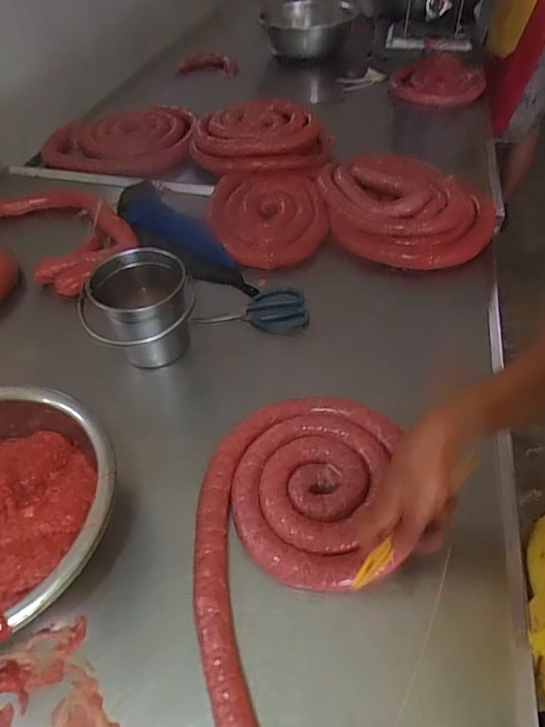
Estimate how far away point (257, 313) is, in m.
0.835
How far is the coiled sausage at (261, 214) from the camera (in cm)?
100.5
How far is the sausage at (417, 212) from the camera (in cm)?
97.7
